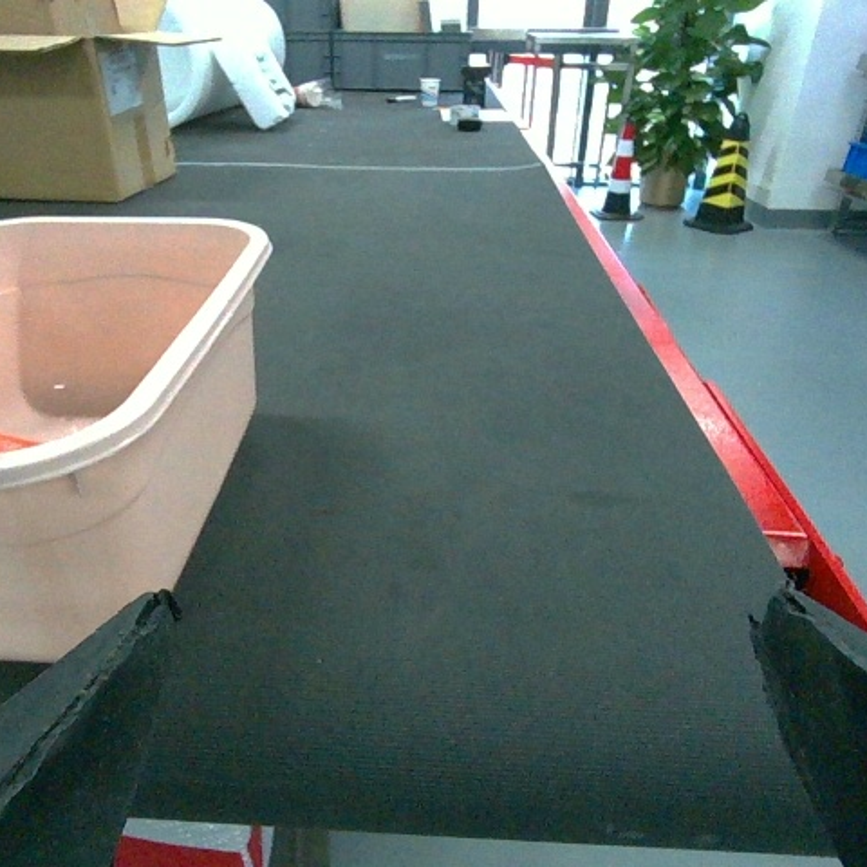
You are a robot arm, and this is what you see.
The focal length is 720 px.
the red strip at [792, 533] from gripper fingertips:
44.4 centimeters.
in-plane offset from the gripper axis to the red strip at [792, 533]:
Right 24.3 centimeters; down 21.2 centimeters.
